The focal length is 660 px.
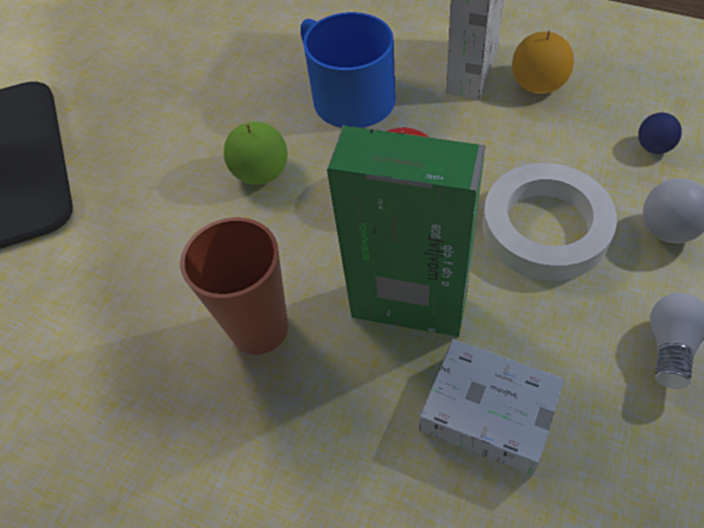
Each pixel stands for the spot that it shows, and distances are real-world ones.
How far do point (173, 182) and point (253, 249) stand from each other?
7.55 inches

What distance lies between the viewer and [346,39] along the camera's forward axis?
2.268 ft

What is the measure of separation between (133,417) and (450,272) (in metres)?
0.272

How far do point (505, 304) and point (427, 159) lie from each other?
0.198 m

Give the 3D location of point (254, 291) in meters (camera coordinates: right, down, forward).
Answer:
(-0.066, 0.019, 0.455)

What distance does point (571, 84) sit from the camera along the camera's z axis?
0.694 m

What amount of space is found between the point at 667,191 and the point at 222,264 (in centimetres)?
37.2

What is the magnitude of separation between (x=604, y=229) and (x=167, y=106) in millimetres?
469

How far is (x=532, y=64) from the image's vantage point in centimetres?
65.0

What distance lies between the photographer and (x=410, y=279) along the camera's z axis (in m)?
0.482

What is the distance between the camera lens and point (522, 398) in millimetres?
472

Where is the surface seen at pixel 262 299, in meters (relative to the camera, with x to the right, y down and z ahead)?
(-0.063, 0.025, 0.471)

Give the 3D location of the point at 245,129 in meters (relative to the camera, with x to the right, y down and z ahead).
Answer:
(-0.098, -0.124, 0.614)

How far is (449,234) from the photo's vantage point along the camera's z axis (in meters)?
0.425

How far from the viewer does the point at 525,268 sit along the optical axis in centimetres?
55.7

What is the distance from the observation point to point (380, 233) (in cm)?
44.3

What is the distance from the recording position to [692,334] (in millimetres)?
480
